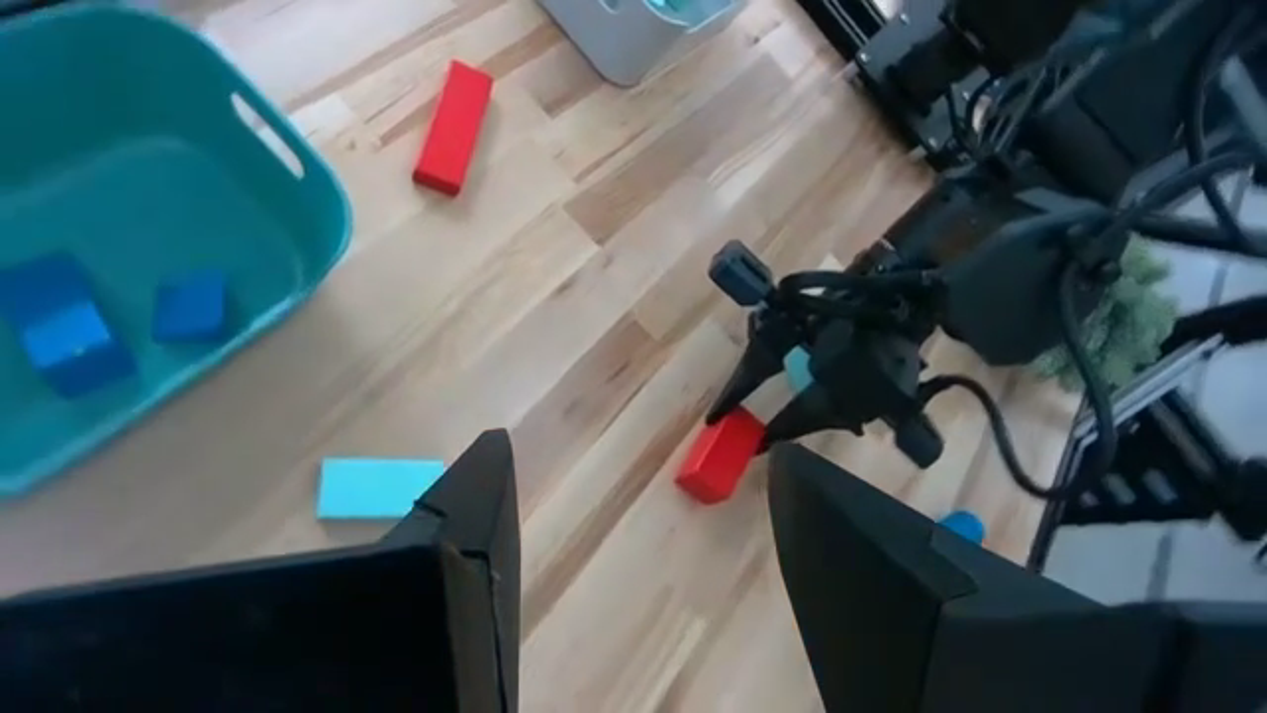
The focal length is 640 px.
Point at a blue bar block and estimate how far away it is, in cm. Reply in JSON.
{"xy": [82, 359], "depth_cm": 28.1}
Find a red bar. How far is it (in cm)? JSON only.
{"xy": [468, 82], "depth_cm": 42.0}
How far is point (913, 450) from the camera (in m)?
0.389
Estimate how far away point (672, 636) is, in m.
0.396
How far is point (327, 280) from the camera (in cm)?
36.0
